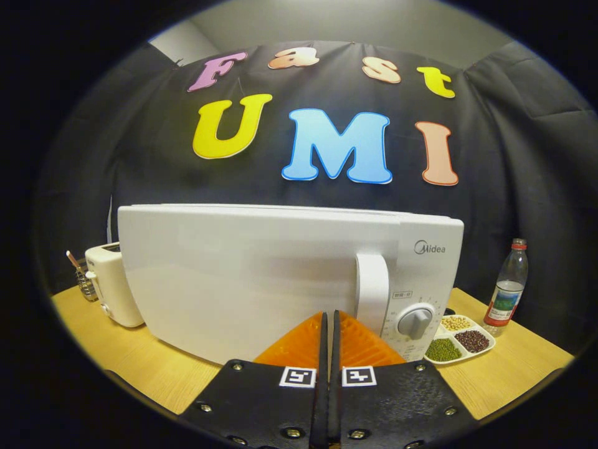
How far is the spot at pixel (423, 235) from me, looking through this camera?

139 mm

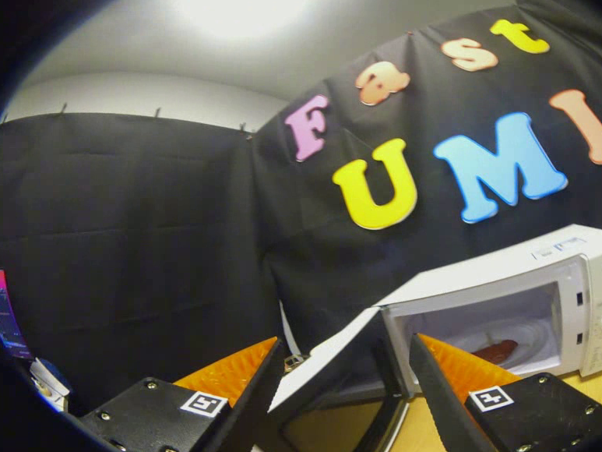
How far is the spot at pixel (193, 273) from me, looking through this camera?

954 mm

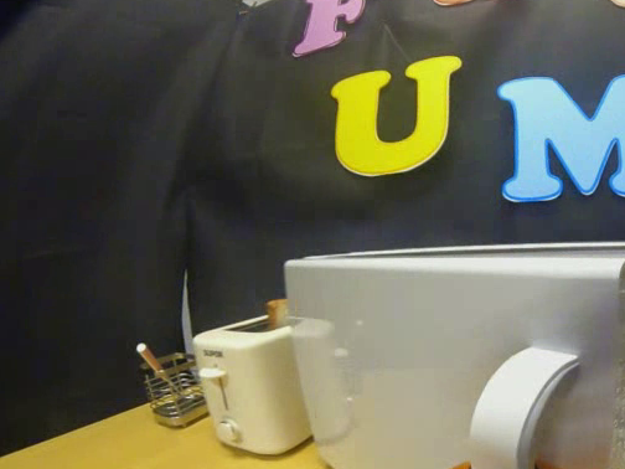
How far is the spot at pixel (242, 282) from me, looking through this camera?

989 mm

